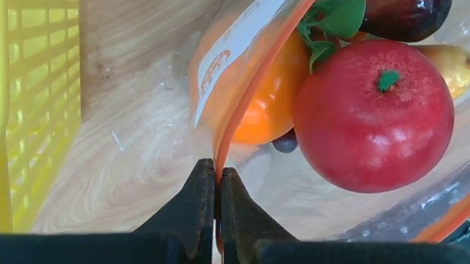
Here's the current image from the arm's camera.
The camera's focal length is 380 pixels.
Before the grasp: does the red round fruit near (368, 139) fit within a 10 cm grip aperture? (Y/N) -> Y
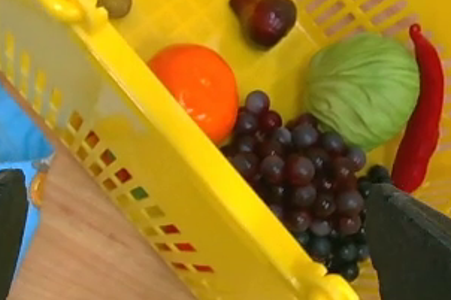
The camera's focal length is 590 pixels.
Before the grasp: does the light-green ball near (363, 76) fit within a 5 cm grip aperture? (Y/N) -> N
